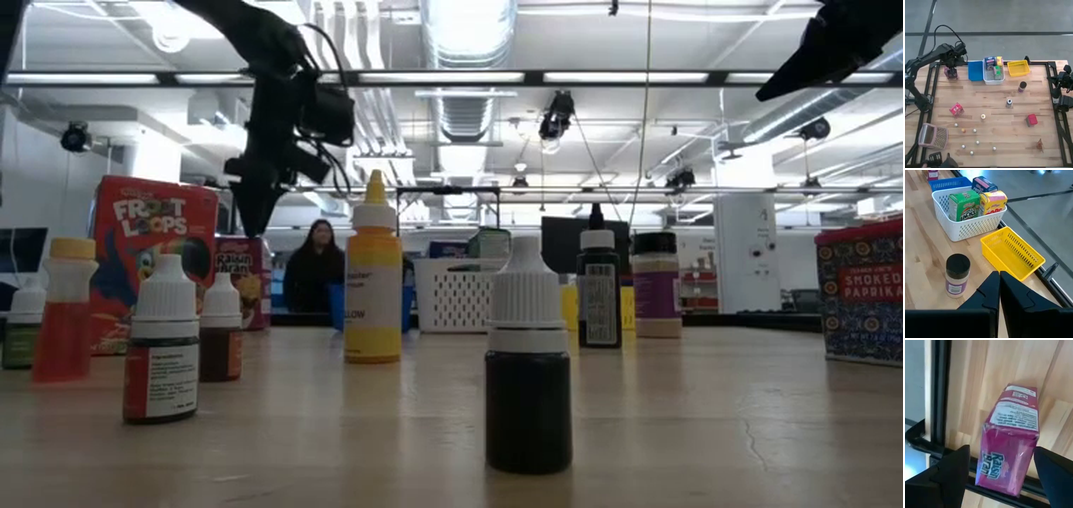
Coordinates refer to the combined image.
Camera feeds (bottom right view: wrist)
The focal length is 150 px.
- on the wrist cam picture how far up or down is the magenta box at <1010, 440> from where the fingers aim
- According to the wrist camera, the magenta box at <1010, 440> sits relative to the claw's center line at 1.0 cm up.
- how much left or right till im lined up with the magenta box at <1010, 440>
- For the fingers to line up with the magenta box at <1010, 440>, the hand should shift 0.5 cm right.
